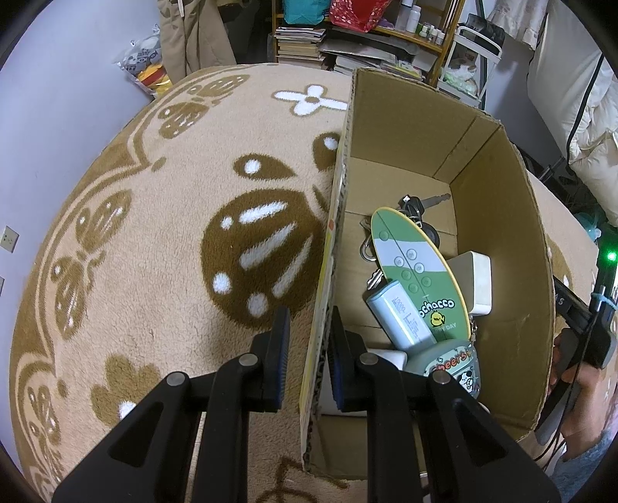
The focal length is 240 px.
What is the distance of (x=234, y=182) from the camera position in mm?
222

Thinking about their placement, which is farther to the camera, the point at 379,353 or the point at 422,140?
the point at 422,140

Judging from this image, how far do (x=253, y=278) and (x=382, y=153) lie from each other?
0.576 feet

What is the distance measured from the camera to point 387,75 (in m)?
0.137

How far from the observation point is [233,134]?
252 mm

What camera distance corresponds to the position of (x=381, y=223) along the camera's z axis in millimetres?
170

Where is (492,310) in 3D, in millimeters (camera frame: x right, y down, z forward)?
(149, 46, 143)

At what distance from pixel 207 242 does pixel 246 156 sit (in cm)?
10.5

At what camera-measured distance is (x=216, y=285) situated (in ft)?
0.606

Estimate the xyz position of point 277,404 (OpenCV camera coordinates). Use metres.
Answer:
(-0.009, 0.049, 0.065)

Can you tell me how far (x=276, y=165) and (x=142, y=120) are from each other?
29.3cm

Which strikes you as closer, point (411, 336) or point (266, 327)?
point (411, 336)

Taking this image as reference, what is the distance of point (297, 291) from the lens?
0.187 metres

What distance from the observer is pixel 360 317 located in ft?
0.597

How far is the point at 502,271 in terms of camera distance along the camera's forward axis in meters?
0.140

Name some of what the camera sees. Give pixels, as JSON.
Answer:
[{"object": "cardboard box", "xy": [328, 294]}]

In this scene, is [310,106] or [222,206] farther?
[310,106]

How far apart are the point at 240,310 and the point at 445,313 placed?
15.7 centimetres
